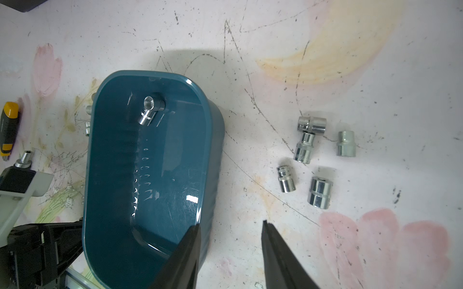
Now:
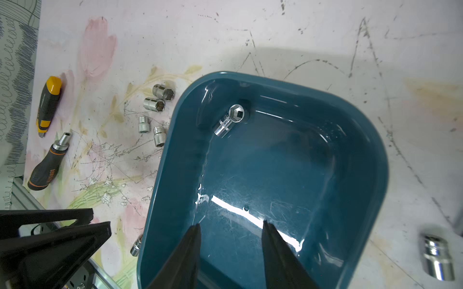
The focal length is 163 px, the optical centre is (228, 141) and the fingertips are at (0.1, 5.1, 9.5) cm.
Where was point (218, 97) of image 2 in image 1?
[135, 93]
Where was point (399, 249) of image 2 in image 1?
[270, 181]
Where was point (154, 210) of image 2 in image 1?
[89, 189]
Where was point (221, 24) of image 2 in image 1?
[138, 37]
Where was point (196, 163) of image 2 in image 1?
[129, 151]
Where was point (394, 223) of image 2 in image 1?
[265, 163]
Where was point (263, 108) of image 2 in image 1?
[174, 97]
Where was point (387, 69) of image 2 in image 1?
[244, 54]
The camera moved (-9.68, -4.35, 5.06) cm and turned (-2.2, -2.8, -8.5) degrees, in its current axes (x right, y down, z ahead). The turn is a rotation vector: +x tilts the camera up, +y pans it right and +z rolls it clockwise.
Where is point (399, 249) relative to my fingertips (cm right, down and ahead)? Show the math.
Same point in image 1: (270, 181)
Lens distortion: small
Corrected for the turn = (270, 181) rotated by (2.2, 2.8, 8.5) degrees = (272, 181)
Parallax in x = 272 - 399 = -127 px
Pixels from centre = 272 - 228 = 44 px
Depth = (focal length * move right - pixels from centre * move ahead) / parallax = (163 * (-9.68) - 44 * 5.06) / (-127) = (-1577.84 - 222.64) / (-127) = -1800.48 / (-127) = 14.2 cm
Right of the camera: about 15.0 cm
Down from the camera: about 8.9 cm
From the fingertips = (right, down, depth) - fingertips = (15.0, 8.9, 14.2) - (0.1, 5.1, 9.5) = (14.9, 3.8, 4.7) cm
Between the fingers? no
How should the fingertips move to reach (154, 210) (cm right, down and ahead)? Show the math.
Same point in image 1: (89, 189)
Lens distortion: small
Corrected for the turn = (89, 189) rotated by (2.2, 2.8, 8.5) degrees = (98, 161)
Parallax in x = 98 - 154 = -56 px
Pixels from centre = 98 - 228 = -130 px
Depth = (focal length * move right - pixels from centre * move ahead) / parallax = (163 * (-9.68) - (-130) * 5.06) / (-56) = (-1577.84 - (-657.8)) / (-56) = -920.04 / (-56) = 16.4 cm
Right of the camera: about -7.6 cm
Down from the camera: about 6.6 cm
From the fingertips = (right, down, depth) - fingertips = (-7.6, 6.6, 16.4) - (0.1, 5.1, 9.5) = (-7.7, 1.5, 6.9) cm
Between the fingers? no
